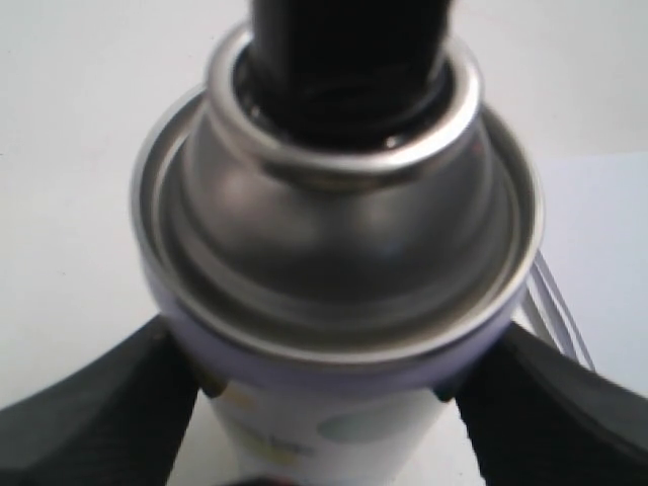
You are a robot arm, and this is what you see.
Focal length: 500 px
* **the spot at (115, 49) z-depth:** 31.7 cm
* **the spot at (641, 354) depth estimate:** 20.5 cm
* **greater camera distance (the spot at (101, 228), the spot at (104, 44)):** The spot at (104, 44)
* **the spot at (115, 49) ↔ the spot at (157, 92) distance:** 5.2 cm
* **distance camera to the spot at (157, 92):** 29.4 cm
